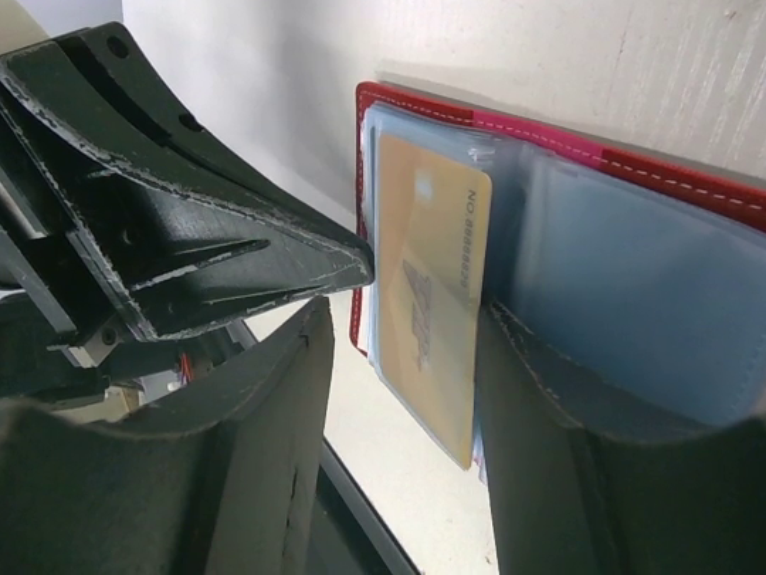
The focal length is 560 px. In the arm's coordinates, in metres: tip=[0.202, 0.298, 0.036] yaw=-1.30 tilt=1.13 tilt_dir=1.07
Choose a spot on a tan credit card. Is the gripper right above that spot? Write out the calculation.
Tan credit card: pixel (431, 202)
Going straight down, the gripper lands at: (430, 301)
Error right in the image ≈ 0.004 m
Error up in the image ≈ 0.028 m
Image right, in the arm's axes = (cos(yaw), sin(yaw)) = (cos(-1.30), sin(-1.30)) = (0.267, -0.964)
Image up, in the arm's axes = (-sin(yaw), cos(yaw)) = (0.964, 0.267)
Move = error right × image right + error up × image up = 0.004 × (0.267, -0.964) + 0.028 × (0.964, 0.267) = (0.028, 0.004) m
New position = tip + move = (0.202, 0.298) + (0.028, 0.004) = (0.230, 0.302) m
Distance to move = √(0.028² + 0.004²) = 0.028 m
Lined up (within 0.02 m)? 0.028 ≥ 0.02, so no
